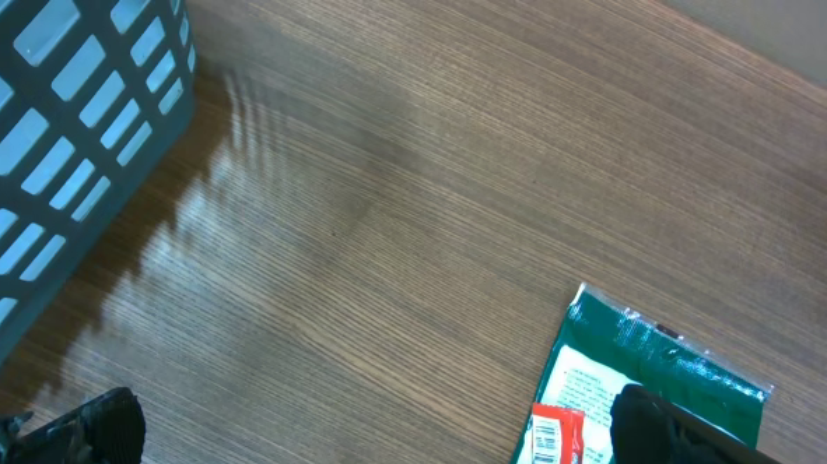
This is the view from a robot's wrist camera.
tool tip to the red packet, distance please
~22.4 cm
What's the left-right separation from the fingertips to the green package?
Right by 15.4 cm
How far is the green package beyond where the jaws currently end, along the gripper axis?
~16.5 cm
